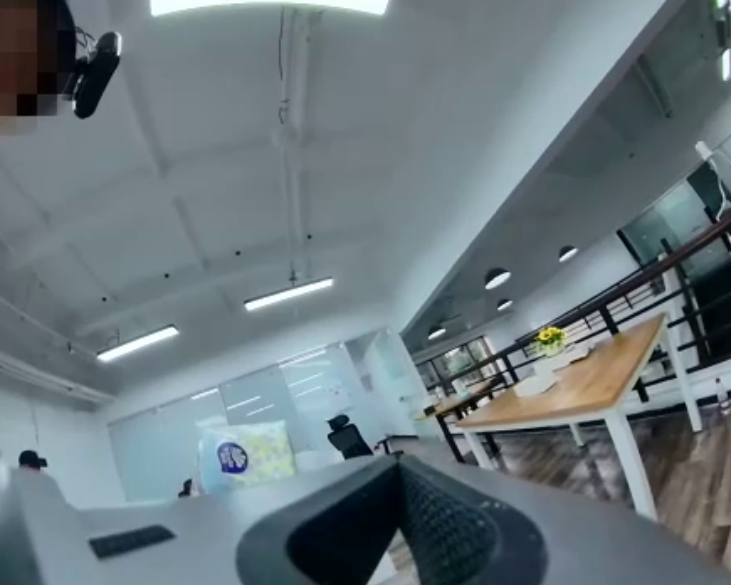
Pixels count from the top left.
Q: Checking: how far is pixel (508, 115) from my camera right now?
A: 5.8 feet.
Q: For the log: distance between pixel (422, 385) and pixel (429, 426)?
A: 2.7 feet.
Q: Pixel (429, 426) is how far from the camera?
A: 13.6 feet.
